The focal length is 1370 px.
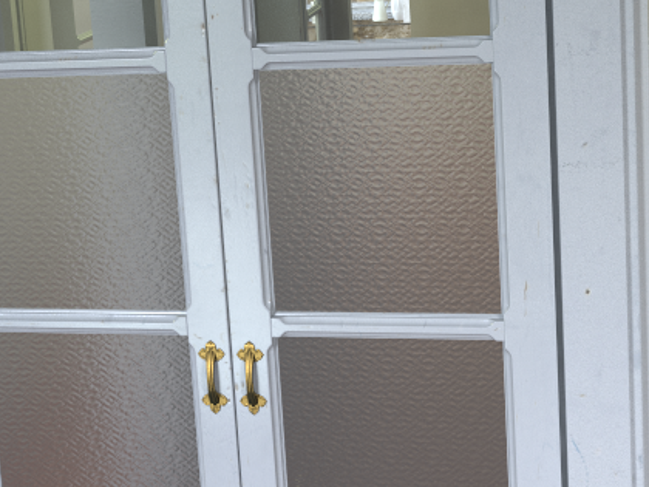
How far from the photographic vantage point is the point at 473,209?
2094 millimetres

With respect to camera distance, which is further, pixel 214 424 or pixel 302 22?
pixel 214 424

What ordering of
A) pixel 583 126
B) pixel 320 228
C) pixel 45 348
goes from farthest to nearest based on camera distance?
1. pixel 45 348
2. pixel 320 228
3. pixel 583 126

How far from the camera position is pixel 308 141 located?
2.11 m

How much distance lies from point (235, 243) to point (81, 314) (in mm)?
301

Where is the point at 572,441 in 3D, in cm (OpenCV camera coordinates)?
(37, 30, 215)

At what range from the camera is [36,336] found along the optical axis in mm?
2293

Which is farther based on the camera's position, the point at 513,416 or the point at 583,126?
the point at 513,416

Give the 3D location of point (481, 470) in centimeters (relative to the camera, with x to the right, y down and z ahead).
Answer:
(24, 35, 222)

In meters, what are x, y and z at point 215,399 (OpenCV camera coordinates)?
(-0.18, 0.25, 2.24)

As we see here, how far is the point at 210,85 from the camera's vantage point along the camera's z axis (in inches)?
82.8

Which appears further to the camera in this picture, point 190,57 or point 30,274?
point 30,274

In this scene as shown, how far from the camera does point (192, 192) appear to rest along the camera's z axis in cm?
215

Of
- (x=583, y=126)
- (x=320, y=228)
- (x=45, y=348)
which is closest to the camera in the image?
(x=583, y=126)

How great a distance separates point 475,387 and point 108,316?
1.96 ft

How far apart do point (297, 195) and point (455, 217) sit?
9.7 inches

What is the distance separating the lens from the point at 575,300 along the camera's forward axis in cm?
208

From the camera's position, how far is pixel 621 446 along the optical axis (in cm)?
213

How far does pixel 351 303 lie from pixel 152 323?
33 centimetres

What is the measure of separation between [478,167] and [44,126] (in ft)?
2.28

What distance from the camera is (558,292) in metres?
2.12

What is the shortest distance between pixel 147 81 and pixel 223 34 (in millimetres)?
151

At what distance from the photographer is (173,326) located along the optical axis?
2225 mm
